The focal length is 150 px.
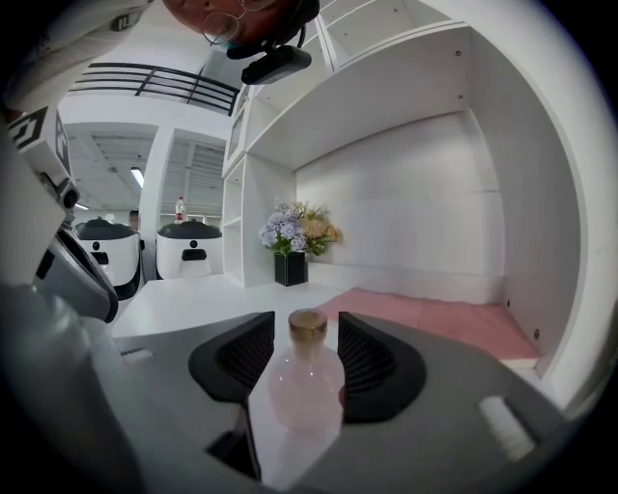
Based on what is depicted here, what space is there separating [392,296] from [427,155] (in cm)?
38.9

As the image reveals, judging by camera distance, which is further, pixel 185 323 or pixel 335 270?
pixel 335 270

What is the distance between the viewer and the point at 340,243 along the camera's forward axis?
49.5cm

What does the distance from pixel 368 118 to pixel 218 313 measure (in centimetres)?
64.5

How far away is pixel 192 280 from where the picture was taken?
534mm

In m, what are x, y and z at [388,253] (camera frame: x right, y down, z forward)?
(0.227, 0.031, 0.382)

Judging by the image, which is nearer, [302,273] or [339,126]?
[339,126]

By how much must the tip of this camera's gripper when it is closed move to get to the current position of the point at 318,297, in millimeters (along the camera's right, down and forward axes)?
(35, 103, 288)

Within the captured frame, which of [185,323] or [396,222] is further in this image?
[396,222]

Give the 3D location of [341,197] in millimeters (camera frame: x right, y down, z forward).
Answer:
(115, -159, 491)

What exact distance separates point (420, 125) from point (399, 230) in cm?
32.0

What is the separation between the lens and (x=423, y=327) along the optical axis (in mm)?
186

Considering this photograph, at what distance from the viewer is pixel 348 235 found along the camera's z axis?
47.4 centimetres

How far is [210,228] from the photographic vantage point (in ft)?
3.289

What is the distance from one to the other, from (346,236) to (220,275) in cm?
60.9

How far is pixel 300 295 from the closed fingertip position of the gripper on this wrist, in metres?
0.323

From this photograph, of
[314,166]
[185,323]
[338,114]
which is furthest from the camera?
[314,166]

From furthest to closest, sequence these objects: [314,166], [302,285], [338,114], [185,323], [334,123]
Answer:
1. [314,166]
2. [302,285]
3. [334,123]
4. [338,114]
5. [185,323]

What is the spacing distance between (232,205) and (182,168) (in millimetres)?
2939

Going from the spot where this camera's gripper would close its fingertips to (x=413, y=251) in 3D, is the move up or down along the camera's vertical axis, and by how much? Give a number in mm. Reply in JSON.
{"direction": "up", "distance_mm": 30}

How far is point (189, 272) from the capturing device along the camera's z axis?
2.720ft

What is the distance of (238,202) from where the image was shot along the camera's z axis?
707 mm

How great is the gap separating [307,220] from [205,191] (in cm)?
447.1

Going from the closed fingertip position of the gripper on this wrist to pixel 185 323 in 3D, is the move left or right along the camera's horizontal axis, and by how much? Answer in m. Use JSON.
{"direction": "left", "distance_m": 0.248}

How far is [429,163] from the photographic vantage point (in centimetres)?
29.3

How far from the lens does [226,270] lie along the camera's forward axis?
0.673 m

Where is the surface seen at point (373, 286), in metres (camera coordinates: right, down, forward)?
(0.187, 0.126, 0.391)
